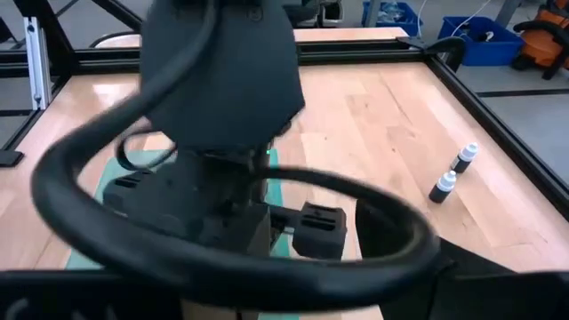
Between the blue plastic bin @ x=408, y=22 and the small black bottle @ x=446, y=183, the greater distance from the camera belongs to the blue plastic bin.
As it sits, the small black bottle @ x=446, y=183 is 41 millimeters tall.
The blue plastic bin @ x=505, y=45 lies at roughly 2209 millimeters from the camera.
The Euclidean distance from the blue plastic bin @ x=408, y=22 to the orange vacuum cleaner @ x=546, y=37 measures 994 millimeters.
